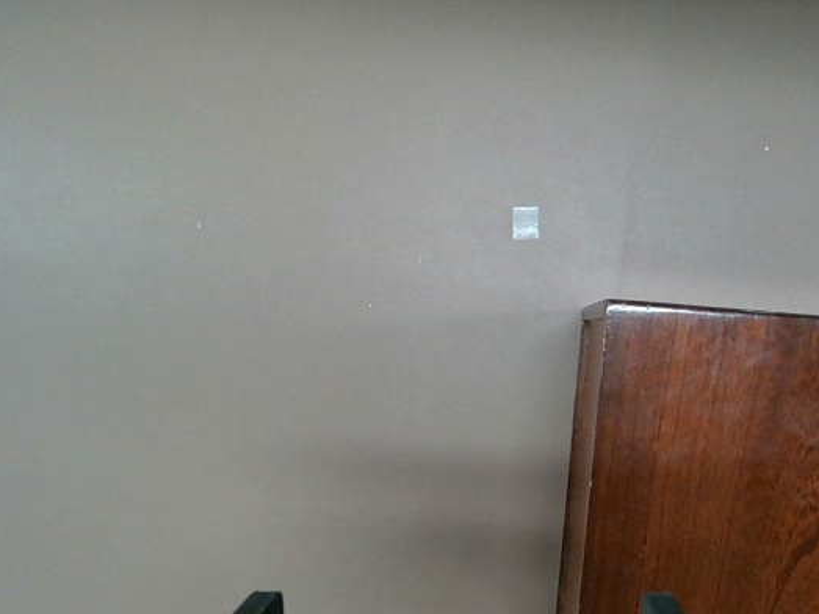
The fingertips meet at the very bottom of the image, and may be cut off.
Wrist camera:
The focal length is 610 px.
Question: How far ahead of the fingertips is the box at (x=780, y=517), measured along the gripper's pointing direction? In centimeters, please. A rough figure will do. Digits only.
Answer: 20

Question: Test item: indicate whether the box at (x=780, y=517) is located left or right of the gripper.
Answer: right

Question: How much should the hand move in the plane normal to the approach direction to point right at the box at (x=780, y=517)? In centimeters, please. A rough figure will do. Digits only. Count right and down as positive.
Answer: (18, 4)

